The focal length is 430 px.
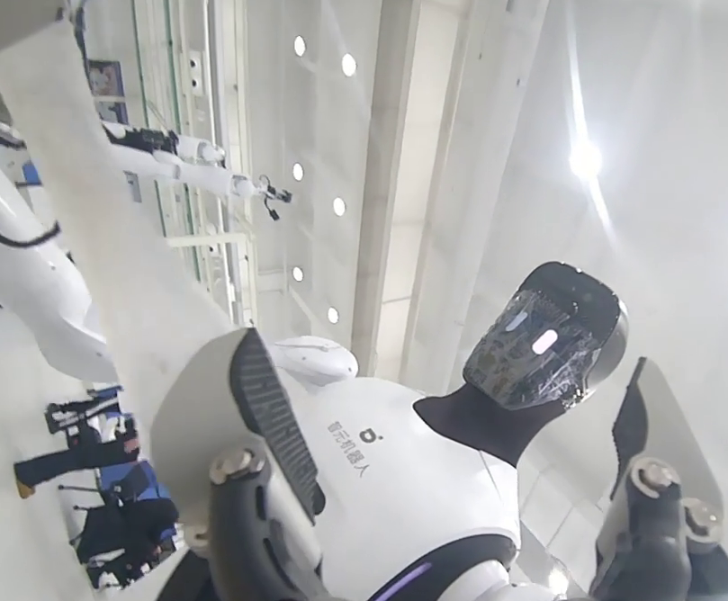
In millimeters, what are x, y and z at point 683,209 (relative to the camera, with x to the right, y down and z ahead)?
(2978, -907, 3645)

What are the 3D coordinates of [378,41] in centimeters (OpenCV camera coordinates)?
(22.3, -391.1, 696.8)

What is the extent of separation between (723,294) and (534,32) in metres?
4.098

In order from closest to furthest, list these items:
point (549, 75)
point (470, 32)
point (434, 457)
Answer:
1. point (434, 457)
2. point (549, 75)
3. point (470, 32)

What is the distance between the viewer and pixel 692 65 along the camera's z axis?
3537 millimetres

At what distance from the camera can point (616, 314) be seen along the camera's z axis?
1.565ft

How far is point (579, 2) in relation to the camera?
15.781 feet

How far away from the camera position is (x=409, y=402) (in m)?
0.535

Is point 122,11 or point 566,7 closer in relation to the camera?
point 566,7

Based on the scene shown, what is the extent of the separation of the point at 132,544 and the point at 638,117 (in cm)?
667.3

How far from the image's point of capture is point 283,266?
28.728 feet

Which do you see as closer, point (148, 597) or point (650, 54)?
point (148, 597)

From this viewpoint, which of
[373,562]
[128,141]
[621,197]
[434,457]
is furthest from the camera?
[621,197]

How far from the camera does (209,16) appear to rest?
6787mm

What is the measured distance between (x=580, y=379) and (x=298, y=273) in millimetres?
8609

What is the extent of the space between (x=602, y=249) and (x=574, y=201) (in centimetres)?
73.0

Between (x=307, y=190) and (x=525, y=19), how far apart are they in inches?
171.02

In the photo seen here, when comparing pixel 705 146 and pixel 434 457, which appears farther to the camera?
pixel 705 146

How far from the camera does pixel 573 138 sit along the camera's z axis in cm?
493.9

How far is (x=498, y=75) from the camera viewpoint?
610.5cm

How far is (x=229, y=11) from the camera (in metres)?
6.874

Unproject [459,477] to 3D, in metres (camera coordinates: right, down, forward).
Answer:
(0.102, 0.194, 0.447)

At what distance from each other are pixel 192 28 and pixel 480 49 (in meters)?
4.096
